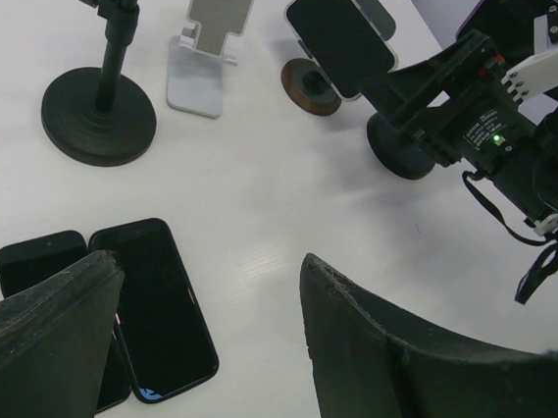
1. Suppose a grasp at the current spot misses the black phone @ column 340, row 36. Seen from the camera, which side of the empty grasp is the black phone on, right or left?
right
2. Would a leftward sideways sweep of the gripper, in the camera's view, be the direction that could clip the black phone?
no
